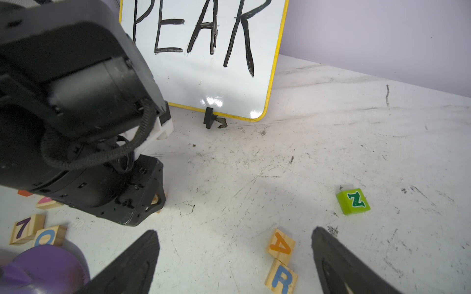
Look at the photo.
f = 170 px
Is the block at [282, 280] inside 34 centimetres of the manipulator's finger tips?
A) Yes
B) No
A
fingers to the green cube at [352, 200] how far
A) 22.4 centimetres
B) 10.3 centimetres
A
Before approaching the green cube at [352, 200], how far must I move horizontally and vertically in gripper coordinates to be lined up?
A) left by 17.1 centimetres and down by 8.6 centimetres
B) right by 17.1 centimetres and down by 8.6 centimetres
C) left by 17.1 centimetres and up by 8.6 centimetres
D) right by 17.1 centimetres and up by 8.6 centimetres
B
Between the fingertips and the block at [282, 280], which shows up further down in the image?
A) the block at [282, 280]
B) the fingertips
A
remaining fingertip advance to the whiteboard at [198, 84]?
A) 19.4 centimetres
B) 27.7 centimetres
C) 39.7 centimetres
B
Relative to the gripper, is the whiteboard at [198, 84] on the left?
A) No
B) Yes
B
